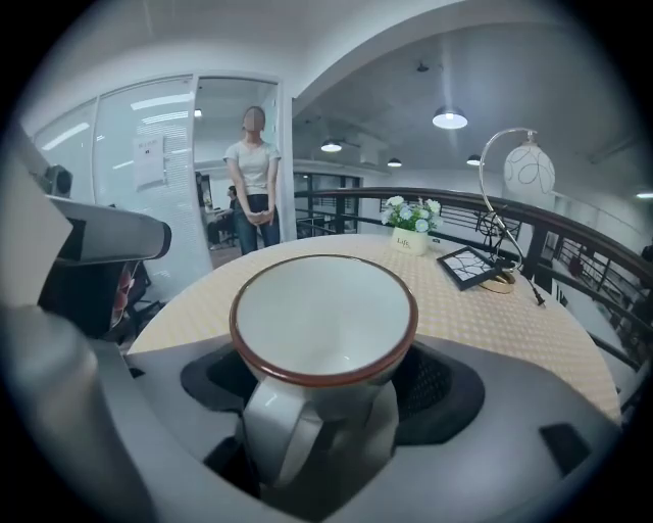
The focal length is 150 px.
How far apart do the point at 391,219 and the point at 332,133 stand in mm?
4487

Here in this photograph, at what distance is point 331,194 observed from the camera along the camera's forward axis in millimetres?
1297

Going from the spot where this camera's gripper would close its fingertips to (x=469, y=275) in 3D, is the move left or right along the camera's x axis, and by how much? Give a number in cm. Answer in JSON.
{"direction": "right", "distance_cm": 32.7}

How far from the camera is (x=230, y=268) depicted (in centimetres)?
37.7

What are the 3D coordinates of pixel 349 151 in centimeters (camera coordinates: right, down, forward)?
(62.8, -310.7, 395.5)

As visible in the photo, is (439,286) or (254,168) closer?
(439,286)

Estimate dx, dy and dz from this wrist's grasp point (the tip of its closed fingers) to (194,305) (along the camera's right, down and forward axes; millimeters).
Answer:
(-247, 37, 127)

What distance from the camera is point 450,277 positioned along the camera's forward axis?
0.318m

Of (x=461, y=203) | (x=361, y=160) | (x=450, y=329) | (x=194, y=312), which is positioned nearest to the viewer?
(x=450, y=329)

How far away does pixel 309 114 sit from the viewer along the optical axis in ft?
9.467

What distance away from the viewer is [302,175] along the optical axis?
4516mm

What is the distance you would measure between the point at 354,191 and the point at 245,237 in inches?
35.11

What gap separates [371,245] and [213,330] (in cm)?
49.0

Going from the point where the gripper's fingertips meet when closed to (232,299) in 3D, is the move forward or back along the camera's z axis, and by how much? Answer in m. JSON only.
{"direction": "forward", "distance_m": 0.153}

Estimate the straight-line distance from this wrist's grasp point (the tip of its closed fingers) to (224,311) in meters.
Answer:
0.215

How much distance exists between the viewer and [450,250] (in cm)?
46.7

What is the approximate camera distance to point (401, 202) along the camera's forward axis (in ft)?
1.336

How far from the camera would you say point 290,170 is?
152.8 cm

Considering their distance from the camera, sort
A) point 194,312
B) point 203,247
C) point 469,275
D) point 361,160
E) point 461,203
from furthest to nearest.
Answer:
1. point 361,160
2. point 203,247
3. point 461,203
4. point 469,275
5. point 194,312

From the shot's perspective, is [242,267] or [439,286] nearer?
[439,286]

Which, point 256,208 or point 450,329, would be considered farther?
point 256,208

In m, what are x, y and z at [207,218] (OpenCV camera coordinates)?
(-2.598, -0.873, 2.792)

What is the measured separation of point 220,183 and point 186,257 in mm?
3057

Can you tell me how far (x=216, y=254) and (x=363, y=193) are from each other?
290.7 cm

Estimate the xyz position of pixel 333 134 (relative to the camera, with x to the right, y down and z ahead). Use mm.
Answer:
(143, -3373, 3537)

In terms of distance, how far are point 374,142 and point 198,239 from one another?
185.28 inches

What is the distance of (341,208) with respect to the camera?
1286 mm
